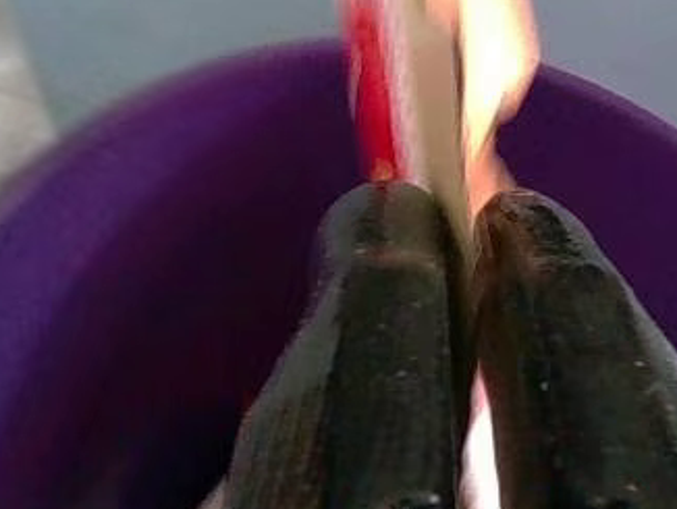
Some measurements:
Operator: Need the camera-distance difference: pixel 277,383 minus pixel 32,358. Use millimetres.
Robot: -208
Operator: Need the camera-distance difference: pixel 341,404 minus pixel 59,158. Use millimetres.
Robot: -194
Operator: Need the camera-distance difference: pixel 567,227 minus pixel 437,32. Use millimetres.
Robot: -22
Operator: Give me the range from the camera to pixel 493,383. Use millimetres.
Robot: 79
